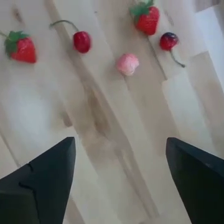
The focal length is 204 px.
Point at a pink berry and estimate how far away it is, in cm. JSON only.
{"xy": [127, 63], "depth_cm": 25.3}
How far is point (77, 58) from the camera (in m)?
0.265
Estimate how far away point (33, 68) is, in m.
0.258
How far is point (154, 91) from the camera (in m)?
0.284
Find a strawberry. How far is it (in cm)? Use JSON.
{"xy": [22, 48], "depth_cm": 22.7}
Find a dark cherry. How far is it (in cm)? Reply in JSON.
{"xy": [169, 41], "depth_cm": 26.5}
